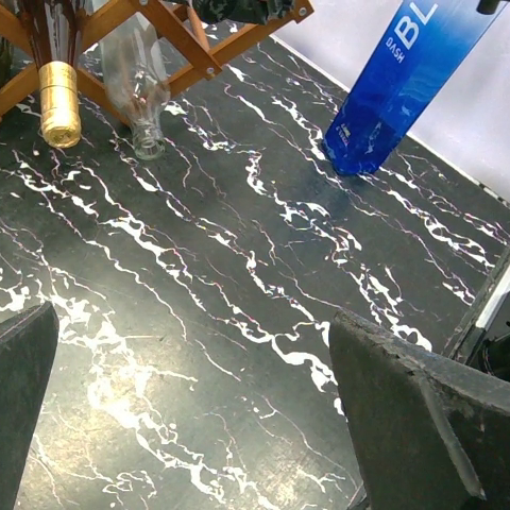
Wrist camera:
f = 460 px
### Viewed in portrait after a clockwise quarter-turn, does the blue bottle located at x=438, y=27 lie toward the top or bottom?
bottom

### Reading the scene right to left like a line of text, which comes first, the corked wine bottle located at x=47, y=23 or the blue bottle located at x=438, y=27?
the blue bottle

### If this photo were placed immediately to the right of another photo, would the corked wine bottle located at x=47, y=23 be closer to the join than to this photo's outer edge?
yes

